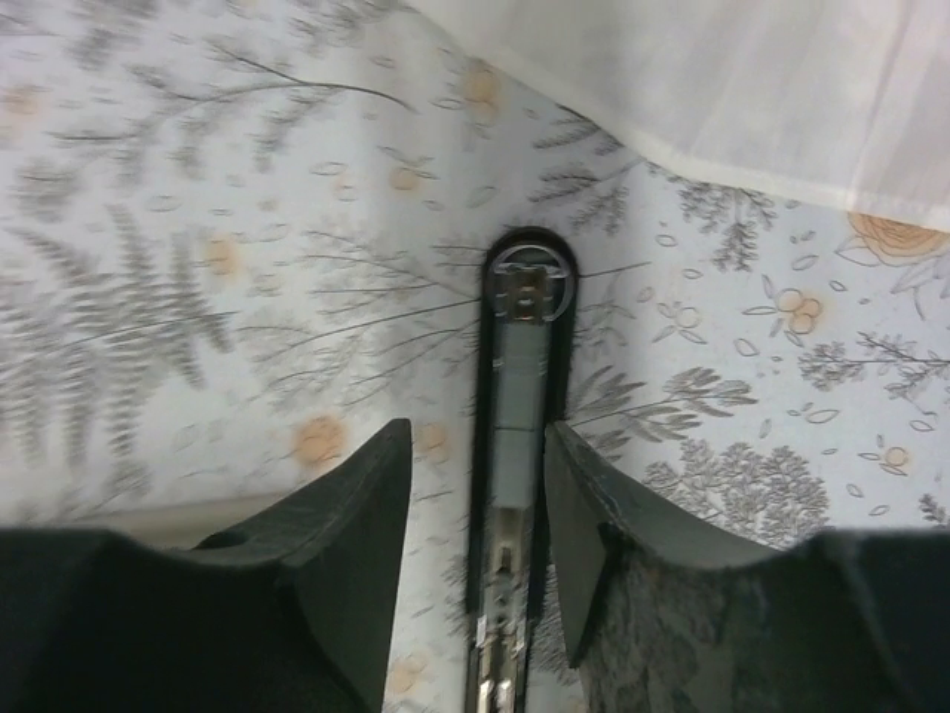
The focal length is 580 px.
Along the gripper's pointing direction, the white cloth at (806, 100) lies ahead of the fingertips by 0.109 m.
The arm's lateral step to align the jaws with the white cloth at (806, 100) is 0.109 m to the right.
